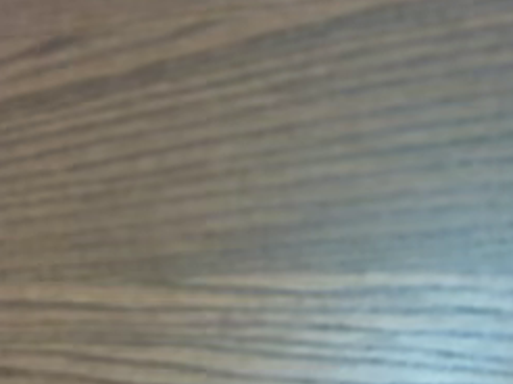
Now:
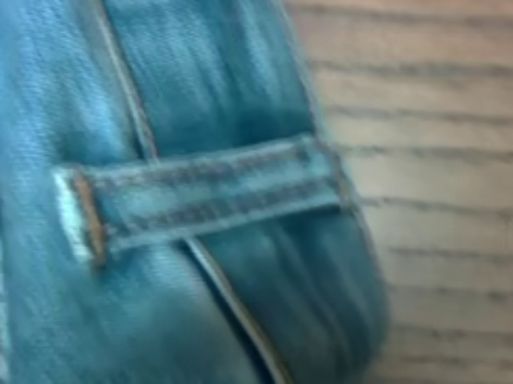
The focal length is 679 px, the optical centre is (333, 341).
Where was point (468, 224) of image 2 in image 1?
out of view
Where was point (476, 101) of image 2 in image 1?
out of view
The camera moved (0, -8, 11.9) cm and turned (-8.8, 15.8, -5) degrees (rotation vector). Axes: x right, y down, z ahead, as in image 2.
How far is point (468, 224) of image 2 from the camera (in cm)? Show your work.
Same point in image 1: out of view, so can't triangulate
Estimated depth ≈ 14.6 cm
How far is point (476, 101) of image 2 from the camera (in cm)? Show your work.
Same point in image 1: out of view, so can't triangulate
Estimated depth ≈ 14.7 cm
